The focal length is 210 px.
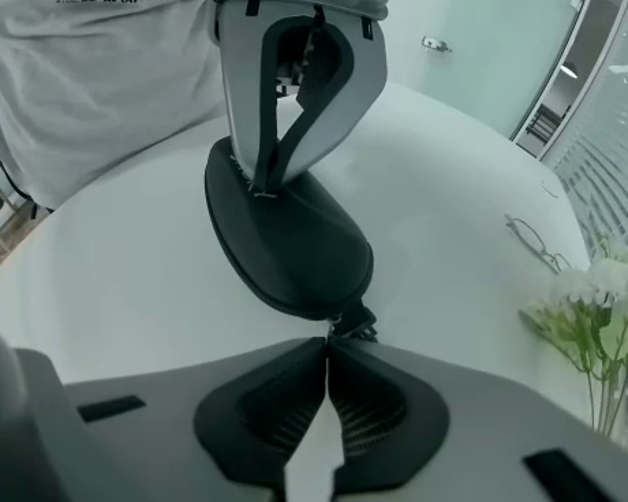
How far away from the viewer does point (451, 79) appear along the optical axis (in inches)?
39.92

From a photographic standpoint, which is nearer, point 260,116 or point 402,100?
point 260,116

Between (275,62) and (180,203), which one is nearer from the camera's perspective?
(275,62)

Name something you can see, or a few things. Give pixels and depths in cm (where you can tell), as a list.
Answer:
- case (291,233): 9.5 cm
- white tabletop (473,179): 23.8 cm
- glasses (542,246)

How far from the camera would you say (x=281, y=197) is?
99 mm

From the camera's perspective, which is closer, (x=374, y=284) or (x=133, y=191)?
(x=374, y=284)

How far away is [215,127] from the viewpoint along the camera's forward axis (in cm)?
24.9

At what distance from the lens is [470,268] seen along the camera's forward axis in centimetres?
15.7

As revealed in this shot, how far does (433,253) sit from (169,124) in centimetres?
36.0

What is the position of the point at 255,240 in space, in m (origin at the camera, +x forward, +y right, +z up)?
(0.094, -0.027, 0.005)

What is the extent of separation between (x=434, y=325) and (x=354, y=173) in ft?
0.54

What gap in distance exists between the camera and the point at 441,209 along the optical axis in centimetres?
19.5

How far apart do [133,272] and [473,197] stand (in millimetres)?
357

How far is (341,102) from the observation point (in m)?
0.08

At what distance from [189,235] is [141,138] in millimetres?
196

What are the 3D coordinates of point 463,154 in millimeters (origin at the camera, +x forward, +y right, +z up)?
(279, 252, 160)

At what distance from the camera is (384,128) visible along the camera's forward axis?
0.948 feet

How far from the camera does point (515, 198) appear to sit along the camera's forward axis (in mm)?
230
